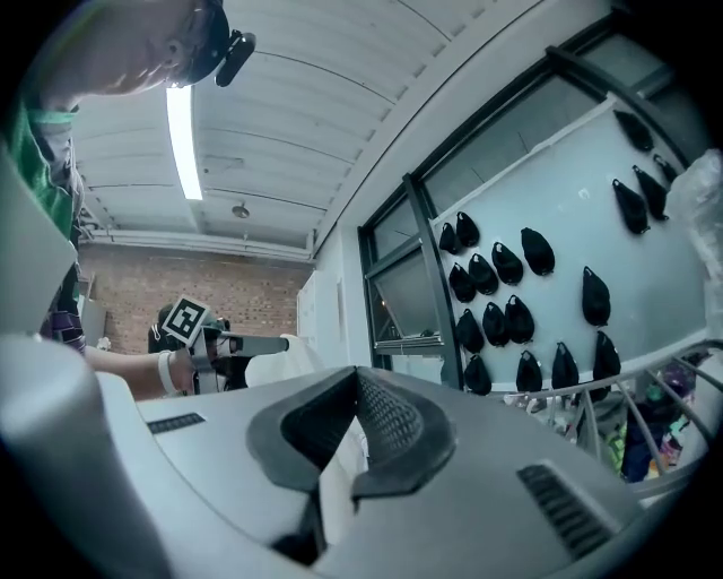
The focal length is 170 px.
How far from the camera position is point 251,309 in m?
2.253

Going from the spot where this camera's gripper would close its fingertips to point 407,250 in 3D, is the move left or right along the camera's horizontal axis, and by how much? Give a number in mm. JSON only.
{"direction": "right", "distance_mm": 422}

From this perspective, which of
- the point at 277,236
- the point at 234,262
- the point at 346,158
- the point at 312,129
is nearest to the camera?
the point at 312,129

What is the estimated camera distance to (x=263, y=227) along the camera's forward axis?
241.3 centimetres

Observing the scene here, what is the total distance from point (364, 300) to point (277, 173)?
172.5cm

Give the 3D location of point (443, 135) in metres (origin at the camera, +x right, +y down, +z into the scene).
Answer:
(0.693, -1.210, 1.043)

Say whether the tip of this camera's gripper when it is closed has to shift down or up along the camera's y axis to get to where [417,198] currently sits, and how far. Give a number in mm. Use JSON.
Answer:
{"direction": "up", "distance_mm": 780}

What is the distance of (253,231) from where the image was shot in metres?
2.430

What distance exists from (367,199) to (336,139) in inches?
27.40

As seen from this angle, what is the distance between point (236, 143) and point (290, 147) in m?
0.539

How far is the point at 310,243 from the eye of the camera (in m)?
2.611

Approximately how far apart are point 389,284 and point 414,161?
1256 mm

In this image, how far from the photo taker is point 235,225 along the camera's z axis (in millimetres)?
2224

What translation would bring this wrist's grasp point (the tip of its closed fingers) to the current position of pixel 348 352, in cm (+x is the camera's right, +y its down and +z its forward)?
(-9.4, 63.2, 150.2)

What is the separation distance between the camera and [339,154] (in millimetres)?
1489

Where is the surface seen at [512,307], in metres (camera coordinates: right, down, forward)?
(0.819, 0.128, 0.721)

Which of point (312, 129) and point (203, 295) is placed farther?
point (203, 295)

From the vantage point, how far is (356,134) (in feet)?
4.235

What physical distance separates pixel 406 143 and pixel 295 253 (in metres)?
2.081

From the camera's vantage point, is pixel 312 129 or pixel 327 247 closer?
pixel 312 129

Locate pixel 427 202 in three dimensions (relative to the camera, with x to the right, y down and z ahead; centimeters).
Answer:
(62.2, -72.2, 139.3)

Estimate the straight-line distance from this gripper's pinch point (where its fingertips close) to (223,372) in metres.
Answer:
0.231

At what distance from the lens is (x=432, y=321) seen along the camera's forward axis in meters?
1.442

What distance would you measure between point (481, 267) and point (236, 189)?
2551 mm

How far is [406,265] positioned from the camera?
1609mm

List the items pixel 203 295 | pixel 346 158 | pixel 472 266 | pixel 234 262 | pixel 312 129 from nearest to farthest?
pixel 472 266, pixel 312 129, pixel 346 158, pixel 203 295, pixel 234 262
